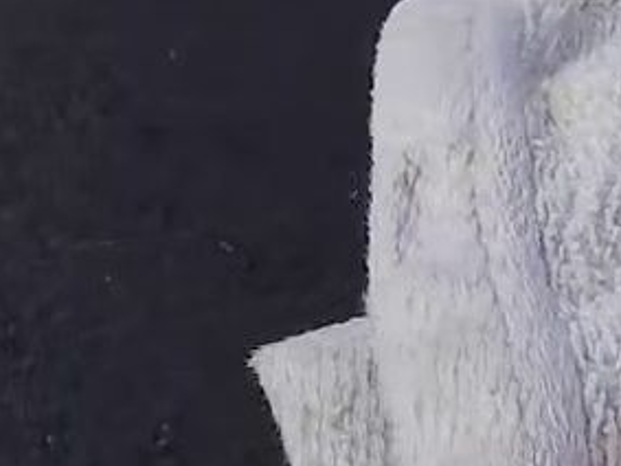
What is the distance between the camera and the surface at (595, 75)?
roughly 142 mm
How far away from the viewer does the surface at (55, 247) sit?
roughly 164 mm
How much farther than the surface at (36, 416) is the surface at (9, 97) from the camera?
roughly 25 mm
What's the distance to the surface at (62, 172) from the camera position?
roughly 170 mm
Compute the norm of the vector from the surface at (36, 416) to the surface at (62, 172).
roughly 37 mm
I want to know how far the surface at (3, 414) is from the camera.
roughly 153 mm
